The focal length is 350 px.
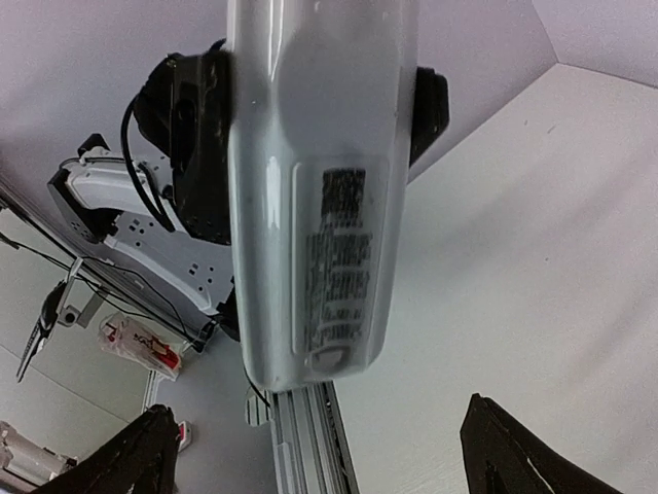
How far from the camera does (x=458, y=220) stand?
52.1 cm

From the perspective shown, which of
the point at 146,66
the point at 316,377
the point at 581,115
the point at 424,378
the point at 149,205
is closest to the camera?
the point at 316,377

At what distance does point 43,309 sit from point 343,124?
73.8 centimetres

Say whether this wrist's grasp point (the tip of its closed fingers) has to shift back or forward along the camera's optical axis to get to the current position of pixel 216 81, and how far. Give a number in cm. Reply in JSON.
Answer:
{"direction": "back", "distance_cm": 2.1}

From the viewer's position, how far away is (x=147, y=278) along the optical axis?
70.9 centimetres

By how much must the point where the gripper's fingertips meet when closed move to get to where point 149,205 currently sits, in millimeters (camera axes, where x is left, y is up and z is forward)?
(159, 91, 207)

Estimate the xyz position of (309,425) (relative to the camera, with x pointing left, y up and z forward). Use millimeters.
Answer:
(16, -247, 450)

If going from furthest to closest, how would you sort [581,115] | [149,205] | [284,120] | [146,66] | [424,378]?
[146,66] → [581,115] → [424,378] → [149,205] → [284,120]

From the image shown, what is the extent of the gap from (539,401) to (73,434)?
1946 mm

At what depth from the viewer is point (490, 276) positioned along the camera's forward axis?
1.369ft

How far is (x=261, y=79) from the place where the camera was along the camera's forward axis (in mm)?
73

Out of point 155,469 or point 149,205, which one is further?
point 149,205

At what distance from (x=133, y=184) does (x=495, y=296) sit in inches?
16.62

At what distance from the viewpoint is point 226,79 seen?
75 millimetres

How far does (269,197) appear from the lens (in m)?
0.083

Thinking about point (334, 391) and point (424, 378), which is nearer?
point (424, 378)

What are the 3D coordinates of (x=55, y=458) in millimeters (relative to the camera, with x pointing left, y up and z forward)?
(721, -570, 647)

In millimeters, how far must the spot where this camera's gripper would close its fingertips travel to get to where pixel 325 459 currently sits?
371

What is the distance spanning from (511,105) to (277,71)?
0.699m

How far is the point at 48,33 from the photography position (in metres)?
0.436

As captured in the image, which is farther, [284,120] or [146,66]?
[146,66]

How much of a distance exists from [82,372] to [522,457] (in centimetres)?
165.2

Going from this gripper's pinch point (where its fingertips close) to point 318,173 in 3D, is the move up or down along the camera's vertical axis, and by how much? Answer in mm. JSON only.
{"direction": "up", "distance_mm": 69}

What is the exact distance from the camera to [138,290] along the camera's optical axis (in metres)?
0.717

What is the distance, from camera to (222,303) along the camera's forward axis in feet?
1.628

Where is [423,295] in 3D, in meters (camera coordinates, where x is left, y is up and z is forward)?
(-0.142, -0.067, 0.479)

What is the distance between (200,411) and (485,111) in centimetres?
87.3
